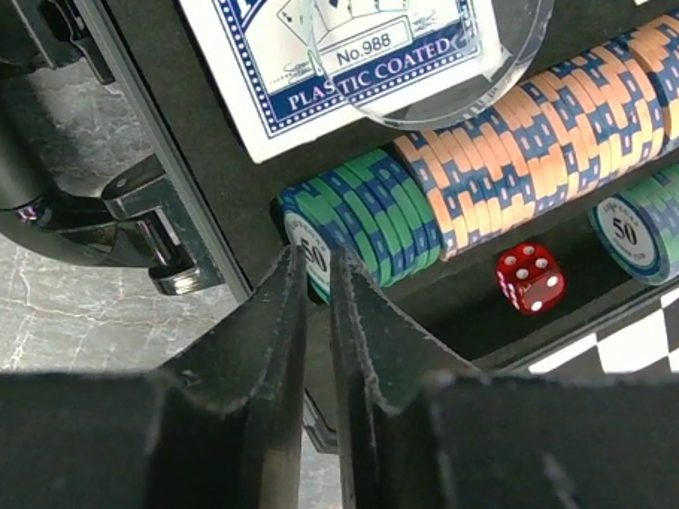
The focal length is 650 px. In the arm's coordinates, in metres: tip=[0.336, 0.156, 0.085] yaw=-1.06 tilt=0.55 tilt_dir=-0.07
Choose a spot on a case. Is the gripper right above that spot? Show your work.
Case: pixel (181, 220)
Going straight down, the gripper lands at: (300, 227)
Offset right in the picture ≈ -0.028 m
Offset up in the picture ≈ 0.001 m
Picture right, in the arm's axes = (cos(yaw), sin(yaw)) = (cos(-1.06), sin(-1.06)) = (0.489, -0.872)
Picture up, in the arm's axes = (-sin(yaw), cos(yaw)) = (0.872, 0.489)
Move = offset right * picture right + offset up * picture up = -0.028 * (0.489, -0.872) + 0.001 * (0.872, 0.489) = (-0.013, 0.025) m
Goal = tip + move = (0.336, 0.156) + (-0.013, 0.025) = (0.323, 0.181) m
Distance to move = sqrt((-0.013)^2 + 0.025^2) = 0.028 m
Lined up (within 0.02 m)? 0.028 >= 0.02, so no
